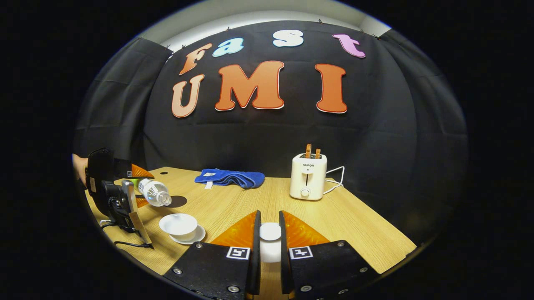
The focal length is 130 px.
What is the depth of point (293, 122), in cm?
58.9
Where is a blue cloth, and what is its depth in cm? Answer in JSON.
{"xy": [229, 178], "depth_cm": 59.9}
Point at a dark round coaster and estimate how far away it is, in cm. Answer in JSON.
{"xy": [178, 201], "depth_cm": 37.1}
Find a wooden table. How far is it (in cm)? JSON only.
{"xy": [354, 225], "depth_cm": 23.8}
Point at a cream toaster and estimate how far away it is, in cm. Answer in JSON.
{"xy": [307, 181], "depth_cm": 40.6}
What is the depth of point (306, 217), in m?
0.319
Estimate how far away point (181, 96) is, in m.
0.684
